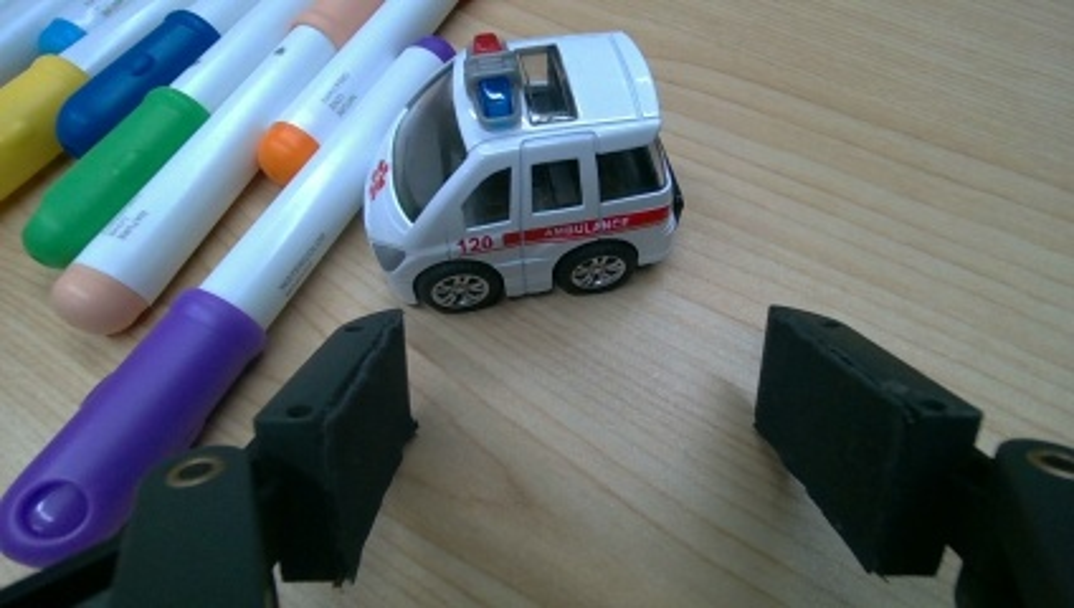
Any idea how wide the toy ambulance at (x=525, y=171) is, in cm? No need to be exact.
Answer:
6 centimeters
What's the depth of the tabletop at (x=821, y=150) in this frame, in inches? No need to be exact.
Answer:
6 inches
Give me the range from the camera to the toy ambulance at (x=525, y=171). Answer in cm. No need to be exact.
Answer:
9 centimeters
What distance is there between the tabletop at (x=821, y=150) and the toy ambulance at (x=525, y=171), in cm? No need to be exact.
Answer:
9 centimeters
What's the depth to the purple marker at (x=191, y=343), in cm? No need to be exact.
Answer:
10 centimeters
